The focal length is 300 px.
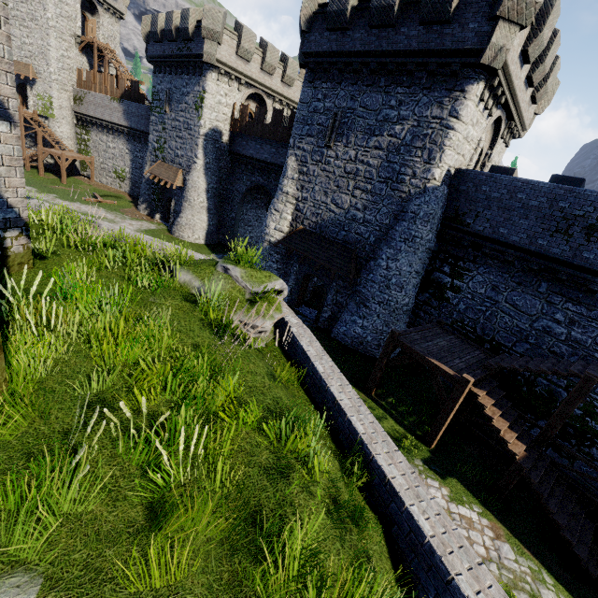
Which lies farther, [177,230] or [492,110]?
[177,230]

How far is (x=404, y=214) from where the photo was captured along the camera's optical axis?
1466 centimetres

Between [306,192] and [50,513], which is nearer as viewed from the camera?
[50,513]

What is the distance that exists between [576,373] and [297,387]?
9.28 metres

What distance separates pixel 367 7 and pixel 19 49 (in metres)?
42.8

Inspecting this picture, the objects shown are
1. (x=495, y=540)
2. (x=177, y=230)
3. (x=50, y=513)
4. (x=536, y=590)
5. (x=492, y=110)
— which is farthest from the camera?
(x=177, y=230)

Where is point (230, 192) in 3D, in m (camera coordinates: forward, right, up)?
(28.30, -6.50, 10.12)

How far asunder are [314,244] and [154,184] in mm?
22266

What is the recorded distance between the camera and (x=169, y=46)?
82.5 ft

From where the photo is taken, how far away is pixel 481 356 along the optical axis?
40.6 feet

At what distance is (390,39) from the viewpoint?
13.7m

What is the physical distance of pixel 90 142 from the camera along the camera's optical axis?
38125mm

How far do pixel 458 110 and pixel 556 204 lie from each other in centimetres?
551

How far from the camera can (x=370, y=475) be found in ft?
14.7

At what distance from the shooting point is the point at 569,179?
47.6ft

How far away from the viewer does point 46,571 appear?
243cm

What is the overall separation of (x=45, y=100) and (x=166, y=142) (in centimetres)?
2055

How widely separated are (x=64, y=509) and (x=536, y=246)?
15.7 metres

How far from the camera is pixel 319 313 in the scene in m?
19.0

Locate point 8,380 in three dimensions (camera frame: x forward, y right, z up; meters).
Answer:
(3.84, -3.72, -1.05)

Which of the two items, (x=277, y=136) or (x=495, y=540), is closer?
(x=495, y=540)

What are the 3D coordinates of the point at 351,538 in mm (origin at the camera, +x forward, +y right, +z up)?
(3551, 627, -2846)

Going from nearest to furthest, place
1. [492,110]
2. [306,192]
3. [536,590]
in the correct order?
1. [536,590]
2. [492,110]
3. [306,192]
